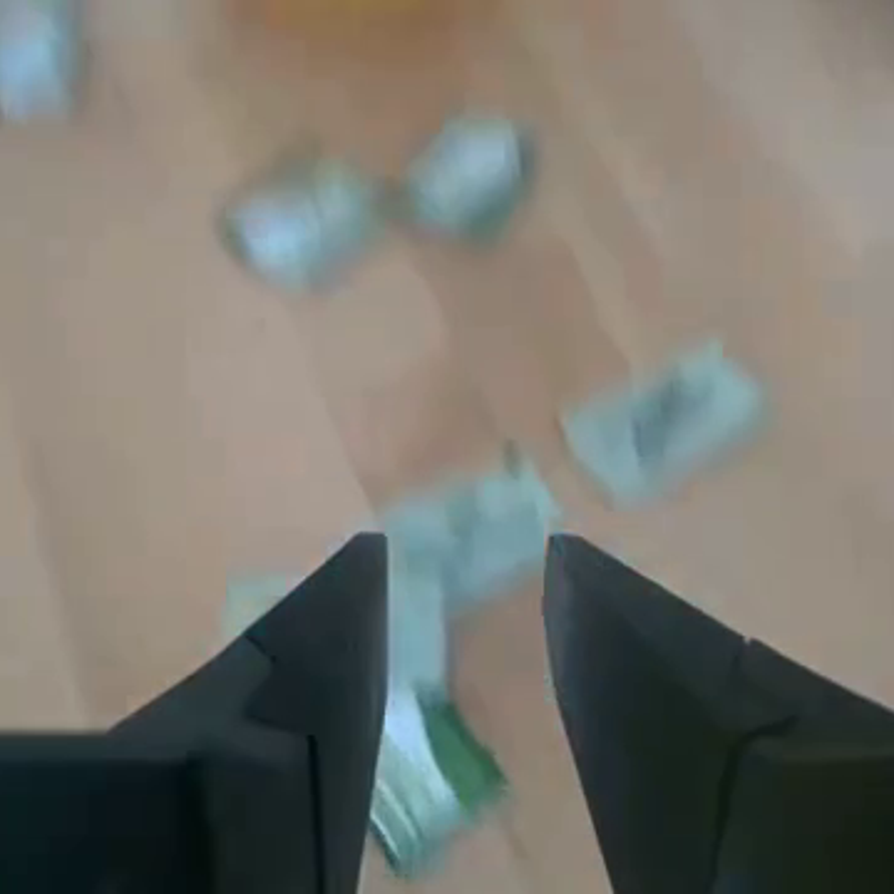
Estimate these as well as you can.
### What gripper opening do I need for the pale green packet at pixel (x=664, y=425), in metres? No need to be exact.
0.03 metres

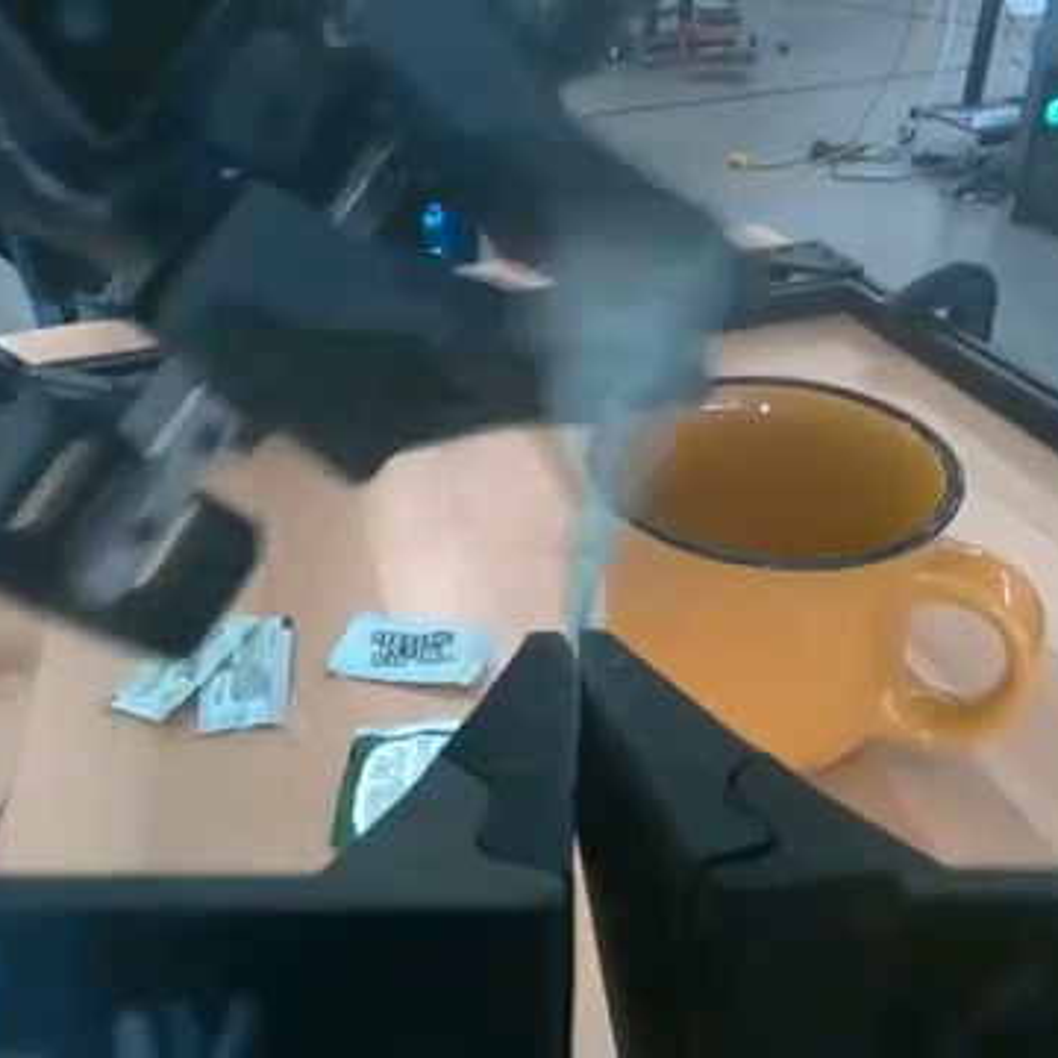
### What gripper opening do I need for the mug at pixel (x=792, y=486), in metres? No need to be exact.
0.11 metres

